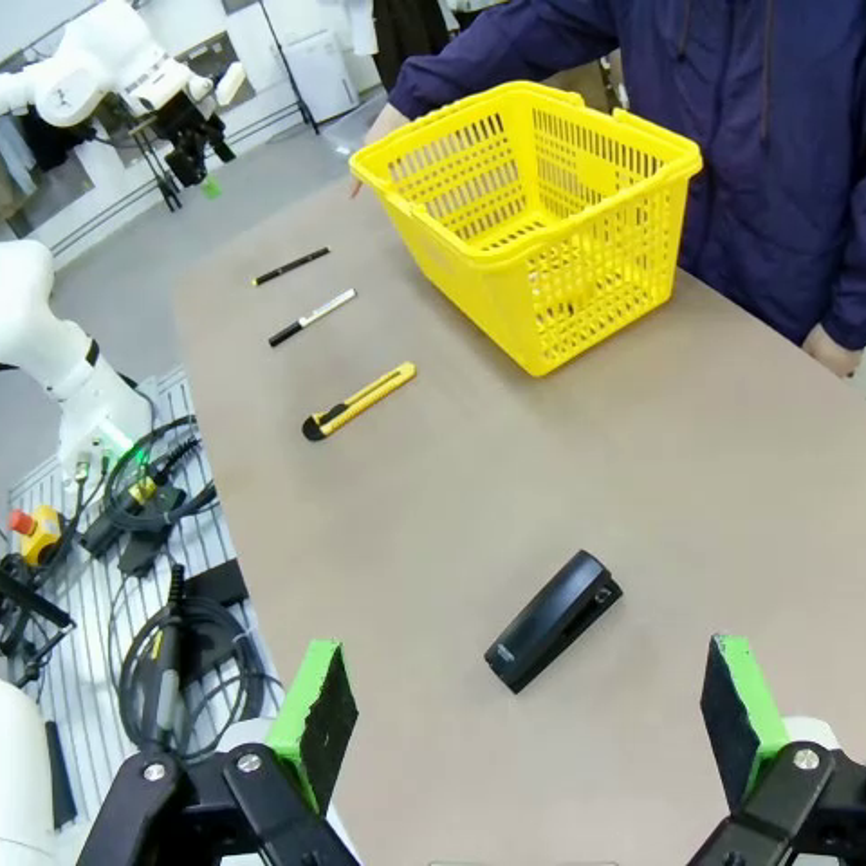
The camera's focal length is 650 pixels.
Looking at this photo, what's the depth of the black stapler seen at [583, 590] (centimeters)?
47.3 cm
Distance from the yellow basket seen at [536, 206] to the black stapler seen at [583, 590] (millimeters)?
584 mm
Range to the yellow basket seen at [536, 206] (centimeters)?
85.9 cm
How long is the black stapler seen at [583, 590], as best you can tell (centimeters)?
11.2 cm
